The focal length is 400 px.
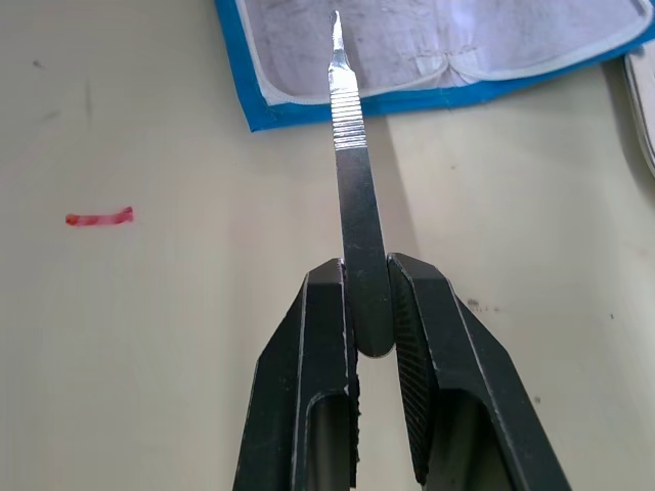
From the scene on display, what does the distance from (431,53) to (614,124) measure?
0.283 feet

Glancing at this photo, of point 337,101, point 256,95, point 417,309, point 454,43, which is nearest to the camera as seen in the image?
point 417,309

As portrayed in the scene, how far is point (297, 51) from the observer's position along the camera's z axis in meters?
0.160

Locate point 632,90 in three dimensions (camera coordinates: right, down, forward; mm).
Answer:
(130, -65, 172)

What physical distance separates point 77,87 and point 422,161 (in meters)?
0.138

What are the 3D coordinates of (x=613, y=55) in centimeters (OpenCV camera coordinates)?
(11.4, -7.4, 16.1)

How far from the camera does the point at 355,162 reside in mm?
111

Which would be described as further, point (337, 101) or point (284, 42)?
point (284, 42)

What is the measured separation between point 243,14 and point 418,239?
0.357ft

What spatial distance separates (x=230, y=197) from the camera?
0.499 ft

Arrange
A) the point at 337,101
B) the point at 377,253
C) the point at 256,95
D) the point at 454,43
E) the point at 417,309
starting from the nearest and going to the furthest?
the point at 417,309 < the point at 377,253 < the point at 337,101 < the point at 256,95 < the point at 454,43

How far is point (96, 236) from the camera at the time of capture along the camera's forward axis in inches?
5.67

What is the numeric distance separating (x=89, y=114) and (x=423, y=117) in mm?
131

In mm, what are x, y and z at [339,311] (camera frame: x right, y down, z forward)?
(2, 12, 71)

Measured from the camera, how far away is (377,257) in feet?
0.305

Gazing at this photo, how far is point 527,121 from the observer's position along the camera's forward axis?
0.174 metres

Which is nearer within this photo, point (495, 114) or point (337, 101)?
point (337, 101)

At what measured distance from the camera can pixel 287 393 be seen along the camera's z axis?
0.060m

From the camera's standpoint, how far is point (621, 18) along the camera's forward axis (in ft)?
0.530

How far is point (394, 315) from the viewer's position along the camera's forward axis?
86 mm

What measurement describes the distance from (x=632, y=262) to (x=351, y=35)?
0.503 ft

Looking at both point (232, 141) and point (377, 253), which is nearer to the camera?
point (377, 253)

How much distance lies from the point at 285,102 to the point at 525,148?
104 mm
